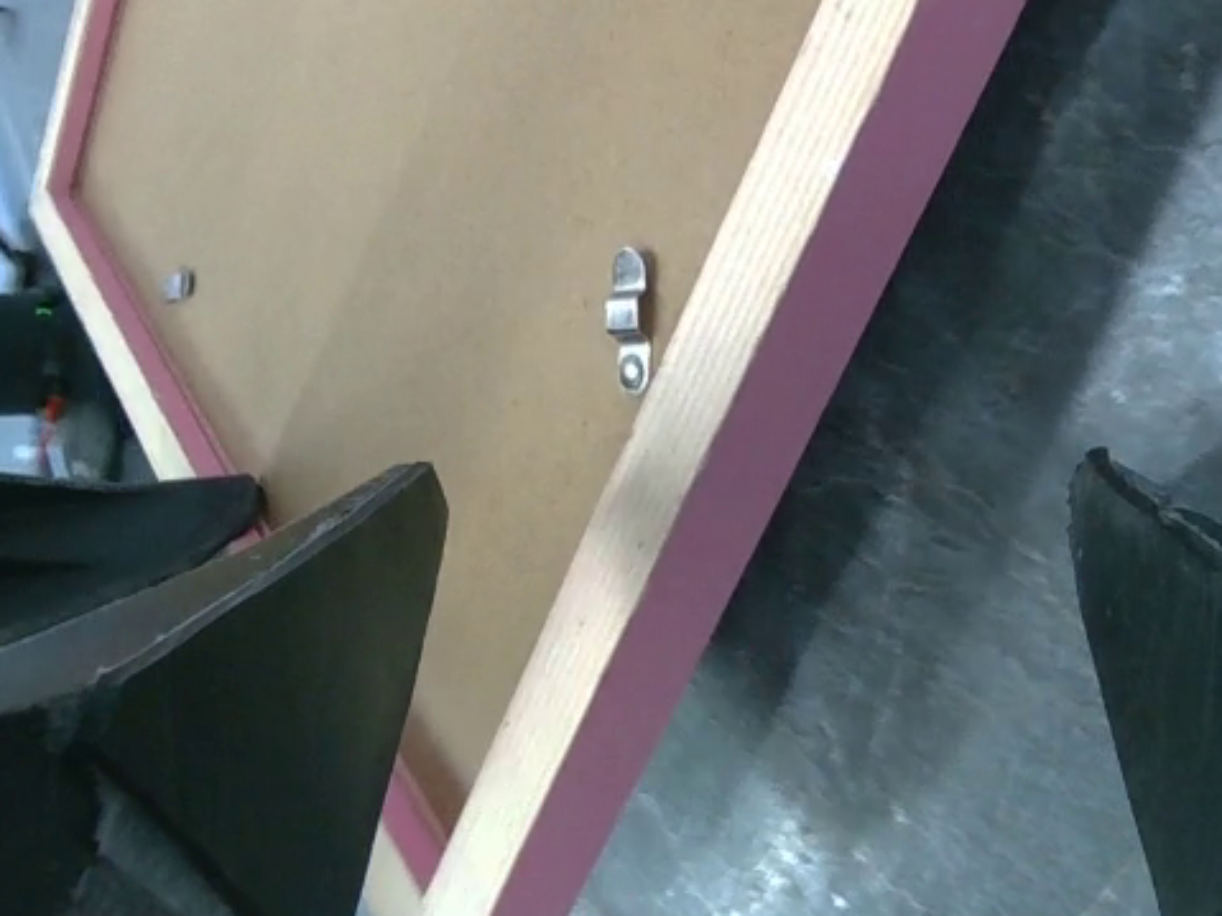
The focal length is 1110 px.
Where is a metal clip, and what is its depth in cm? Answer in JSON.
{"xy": [631, 266], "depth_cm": 18.6}
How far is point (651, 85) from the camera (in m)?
0.187
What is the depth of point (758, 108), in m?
0.169
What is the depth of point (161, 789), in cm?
8.0
